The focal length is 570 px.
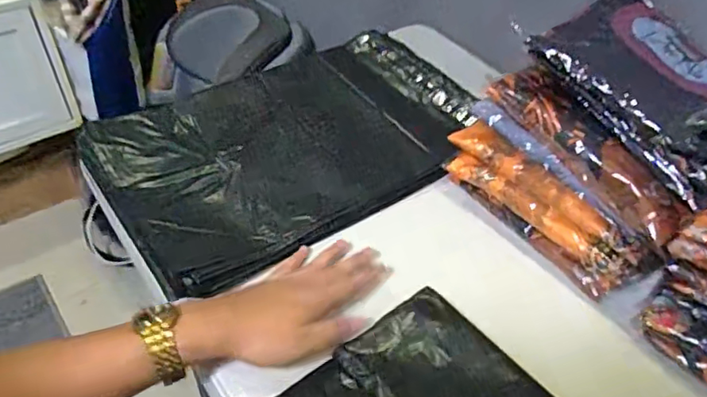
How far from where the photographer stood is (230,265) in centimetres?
59.0

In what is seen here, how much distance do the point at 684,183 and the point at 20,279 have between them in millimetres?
1551

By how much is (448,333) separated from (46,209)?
1446 mm

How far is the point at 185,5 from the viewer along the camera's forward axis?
1.48m

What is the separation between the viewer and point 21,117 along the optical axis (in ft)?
4.39

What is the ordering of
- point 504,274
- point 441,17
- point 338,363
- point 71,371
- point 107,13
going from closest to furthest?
point 71,371 < point 338,363 < point 504,274 < point 107,13 < point 441,17

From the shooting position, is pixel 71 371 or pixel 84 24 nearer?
pixel 71 371

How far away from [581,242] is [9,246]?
1515mm

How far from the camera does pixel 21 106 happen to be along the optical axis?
132.5 cm

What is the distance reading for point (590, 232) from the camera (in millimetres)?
569

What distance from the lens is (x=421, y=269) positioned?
63.7 cm

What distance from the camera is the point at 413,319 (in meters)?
0.55

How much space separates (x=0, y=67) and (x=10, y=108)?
9.7 cm

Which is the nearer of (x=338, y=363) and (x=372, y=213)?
(x=338, y=363)

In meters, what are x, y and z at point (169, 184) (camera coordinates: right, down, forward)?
(-0.215, -0.016, 0.663)

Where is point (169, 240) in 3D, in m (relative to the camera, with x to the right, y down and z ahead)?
(-0.196, 0.045, 0.607)

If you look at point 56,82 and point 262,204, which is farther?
point 56,82

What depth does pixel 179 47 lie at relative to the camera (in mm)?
1471

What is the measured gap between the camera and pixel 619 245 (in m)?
0.55

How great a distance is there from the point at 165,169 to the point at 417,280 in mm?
324

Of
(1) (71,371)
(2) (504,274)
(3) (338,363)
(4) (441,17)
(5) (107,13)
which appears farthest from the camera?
(4) (441,17)

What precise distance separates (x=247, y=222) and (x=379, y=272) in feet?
0.54

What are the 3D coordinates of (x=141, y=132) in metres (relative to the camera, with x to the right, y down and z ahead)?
(-0.267, -0.083, 0.713)
